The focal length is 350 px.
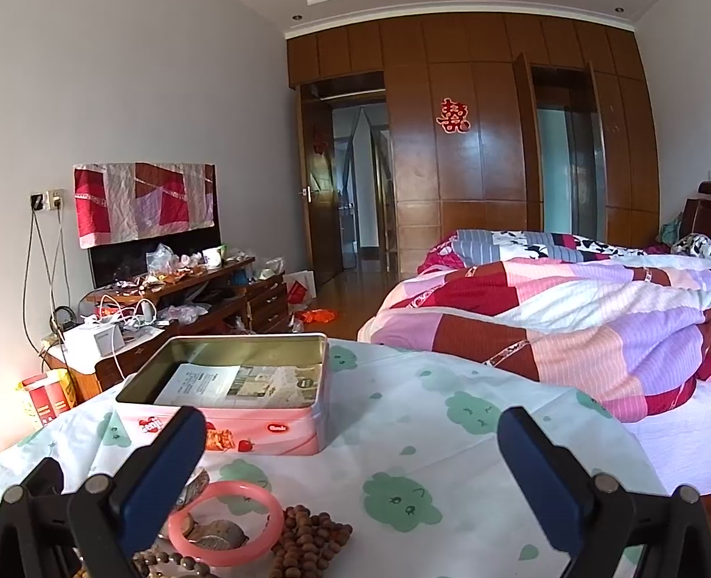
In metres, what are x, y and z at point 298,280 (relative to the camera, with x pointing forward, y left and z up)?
(2.897, 0.475, 0.073)

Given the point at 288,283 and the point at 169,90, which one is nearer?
the point at 169,90

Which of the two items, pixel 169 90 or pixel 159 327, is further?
pixel 169 90

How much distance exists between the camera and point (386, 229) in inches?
164.53

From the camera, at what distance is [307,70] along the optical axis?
9.846 feet

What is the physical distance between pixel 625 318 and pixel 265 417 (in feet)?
1.992

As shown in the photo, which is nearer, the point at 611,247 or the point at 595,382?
the point at 595,382

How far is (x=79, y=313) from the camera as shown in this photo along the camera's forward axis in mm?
1196

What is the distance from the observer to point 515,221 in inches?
110.17

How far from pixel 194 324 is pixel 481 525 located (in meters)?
1.470

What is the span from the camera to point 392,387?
35.8cm

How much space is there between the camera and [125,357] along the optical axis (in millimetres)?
1007

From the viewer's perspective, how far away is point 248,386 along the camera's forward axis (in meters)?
0.368

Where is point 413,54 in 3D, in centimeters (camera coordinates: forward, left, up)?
(267.8, -54.5, 218.4)

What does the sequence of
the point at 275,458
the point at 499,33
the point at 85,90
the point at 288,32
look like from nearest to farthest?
1. the point at 275,458
2. the point at 85,90
3. the point at 499,33
4. the point at 288,32

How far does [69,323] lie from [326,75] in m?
3.057

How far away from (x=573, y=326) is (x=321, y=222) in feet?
10.445

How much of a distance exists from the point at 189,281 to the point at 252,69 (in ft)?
7.008

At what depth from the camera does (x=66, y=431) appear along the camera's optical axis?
0.829 ft

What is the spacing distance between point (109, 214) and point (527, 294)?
5.131 ft

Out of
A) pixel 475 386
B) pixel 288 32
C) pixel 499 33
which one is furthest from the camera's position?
pixel 288 32

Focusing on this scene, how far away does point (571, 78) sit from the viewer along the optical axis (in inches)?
95.11

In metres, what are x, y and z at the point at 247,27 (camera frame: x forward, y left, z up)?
(2.298, 0.914, 2.292)
